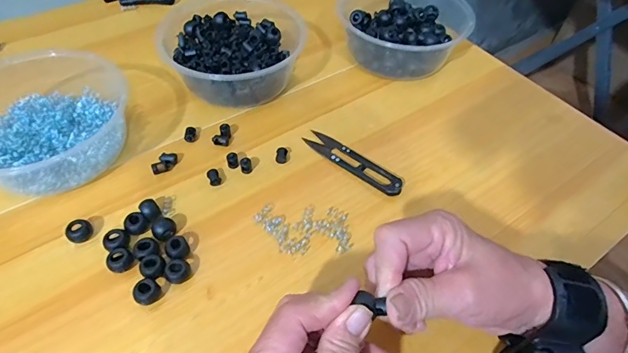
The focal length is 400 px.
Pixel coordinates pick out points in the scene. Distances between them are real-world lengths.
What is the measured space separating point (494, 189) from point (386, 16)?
0.226 metres

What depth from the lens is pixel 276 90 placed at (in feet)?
1.267

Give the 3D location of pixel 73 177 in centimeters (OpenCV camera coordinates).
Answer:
(-19.4, 0.1, 32.2)

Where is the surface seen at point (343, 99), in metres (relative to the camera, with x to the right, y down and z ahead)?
(0.030, -0.079, 0.410)

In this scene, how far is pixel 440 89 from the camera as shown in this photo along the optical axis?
1.387 feet

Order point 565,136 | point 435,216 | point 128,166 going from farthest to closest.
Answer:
point 565,136 > point 128,166 > point 435,216

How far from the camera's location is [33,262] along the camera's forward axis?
28.8 centimetres

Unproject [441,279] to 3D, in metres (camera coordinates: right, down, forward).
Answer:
(0.068, 0.055, 0.213)

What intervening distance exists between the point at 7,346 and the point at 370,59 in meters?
0.380

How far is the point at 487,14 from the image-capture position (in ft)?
3.275

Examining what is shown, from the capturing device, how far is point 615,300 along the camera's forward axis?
0.230 meters

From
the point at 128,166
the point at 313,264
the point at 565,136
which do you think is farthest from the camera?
the point at 565,136

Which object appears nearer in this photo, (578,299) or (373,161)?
(578,299)

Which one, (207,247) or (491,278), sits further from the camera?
(207,247)

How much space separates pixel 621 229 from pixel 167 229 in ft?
1.193

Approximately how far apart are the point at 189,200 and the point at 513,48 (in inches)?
45.10

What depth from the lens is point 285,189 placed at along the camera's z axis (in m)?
0.336

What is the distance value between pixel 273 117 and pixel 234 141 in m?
0.050

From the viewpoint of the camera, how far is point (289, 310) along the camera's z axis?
19.8 cm

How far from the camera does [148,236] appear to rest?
297mm

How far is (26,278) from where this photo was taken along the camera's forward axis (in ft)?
0.921

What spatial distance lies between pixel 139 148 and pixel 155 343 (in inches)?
7.00

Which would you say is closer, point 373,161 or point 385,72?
point 373,161
